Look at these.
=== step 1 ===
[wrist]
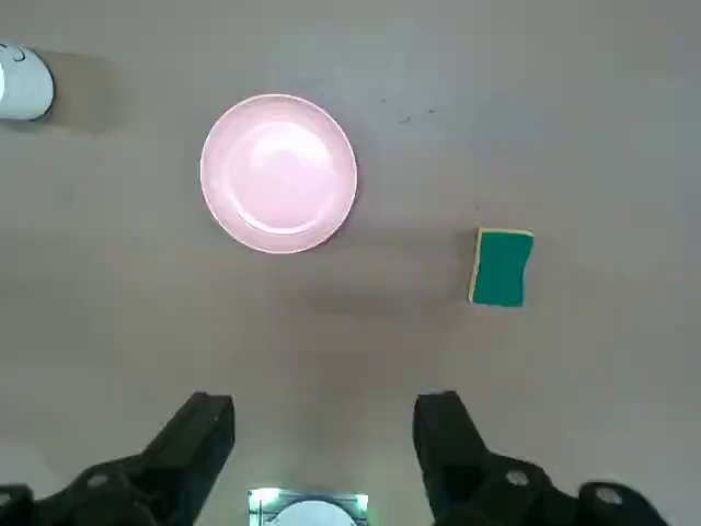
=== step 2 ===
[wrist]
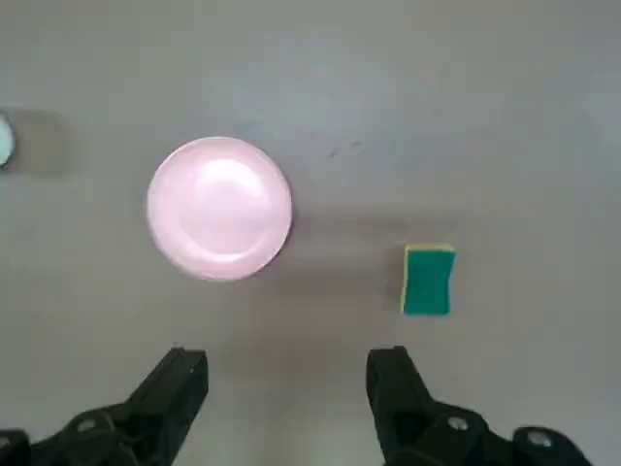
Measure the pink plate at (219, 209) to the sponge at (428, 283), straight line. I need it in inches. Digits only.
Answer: 12.6
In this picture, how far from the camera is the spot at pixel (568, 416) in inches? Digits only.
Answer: 24.3
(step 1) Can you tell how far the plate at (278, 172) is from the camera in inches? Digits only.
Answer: 21.7
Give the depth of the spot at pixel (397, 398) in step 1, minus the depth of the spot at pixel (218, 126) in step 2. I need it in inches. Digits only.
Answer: 4.8
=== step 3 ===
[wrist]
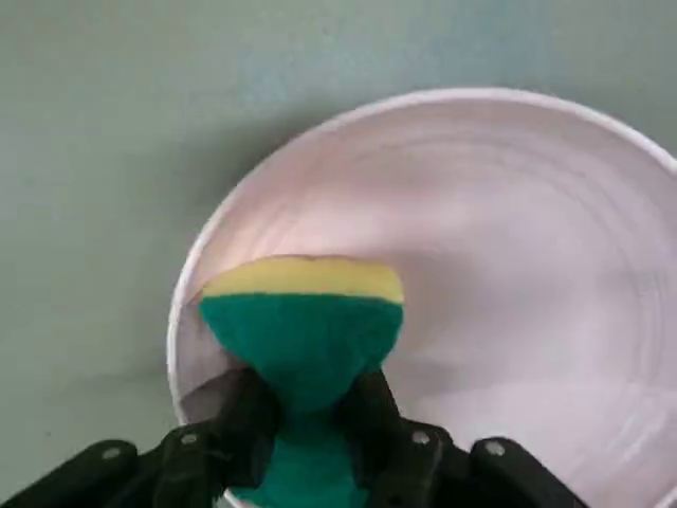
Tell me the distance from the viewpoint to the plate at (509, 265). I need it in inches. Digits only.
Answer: 5.8
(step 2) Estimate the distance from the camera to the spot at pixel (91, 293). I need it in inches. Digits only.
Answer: 22.4
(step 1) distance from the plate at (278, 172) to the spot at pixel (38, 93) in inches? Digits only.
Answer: 11.9
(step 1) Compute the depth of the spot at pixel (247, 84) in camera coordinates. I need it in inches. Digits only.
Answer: 20.8
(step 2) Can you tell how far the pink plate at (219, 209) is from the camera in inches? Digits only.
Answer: 21.2
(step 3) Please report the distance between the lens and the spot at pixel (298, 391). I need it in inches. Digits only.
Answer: 5.1
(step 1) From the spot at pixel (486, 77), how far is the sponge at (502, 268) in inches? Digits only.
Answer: 9.5
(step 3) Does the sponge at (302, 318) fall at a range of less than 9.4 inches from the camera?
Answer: yes
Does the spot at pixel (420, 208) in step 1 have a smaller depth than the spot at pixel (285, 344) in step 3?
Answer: no
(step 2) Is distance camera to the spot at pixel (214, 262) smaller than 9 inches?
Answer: no
